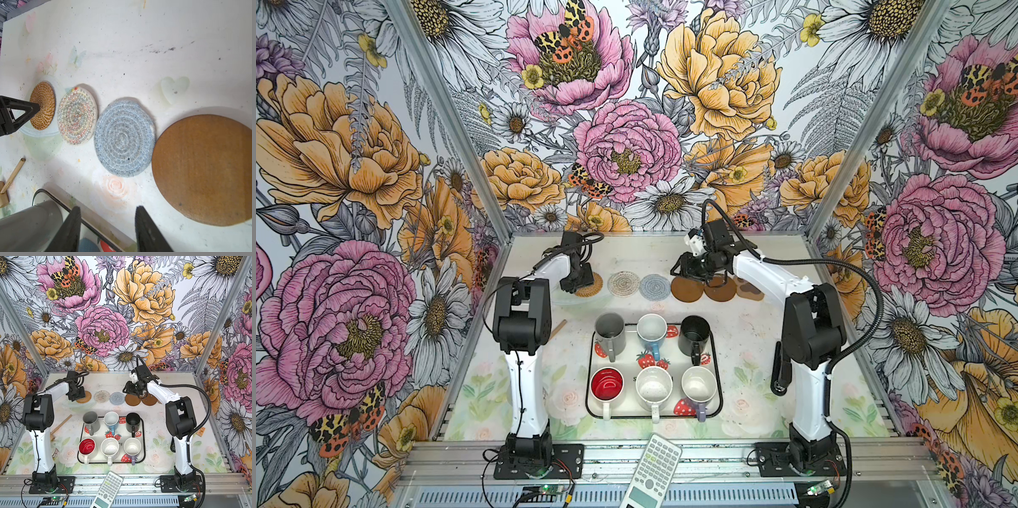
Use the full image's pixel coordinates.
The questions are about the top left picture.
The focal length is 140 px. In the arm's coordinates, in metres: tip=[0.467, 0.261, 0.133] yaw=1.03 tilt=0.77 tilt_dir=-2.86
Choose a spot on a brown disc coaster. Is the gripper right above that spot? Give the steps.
Brown disc coaster: pixel (212, 170)
Going straight down, the gripper lands at: (154, 177)
Offset right in the image ≈ 0.061 m
Offset up in the image ≈ 0.015 m
Image right, in the arm's axes = (cos(yaw), sin(yaw)) = (cos(1.03), sin(1.03)) = (0.515, 0.857)
Image up, in the arm's axes = (-sin(yaw), cos(yaw)) = (-0.857, 0.515)
Move = offset right * image right + offset up * image up = 0.061 * (0.515, 0.857) + 0.015 * (-0.857, 0.515) = (0.019, 0.060) m
Goal = tip + move = (0.467, 0.261) + (0.019, 0.060) = (0.486, 0.321) m
Length of the move = sqrt(0.019^2 + 0.060^2) = 0.063 m
Lined up (within 0.02 m)? 0.063 >= 0.02, so no
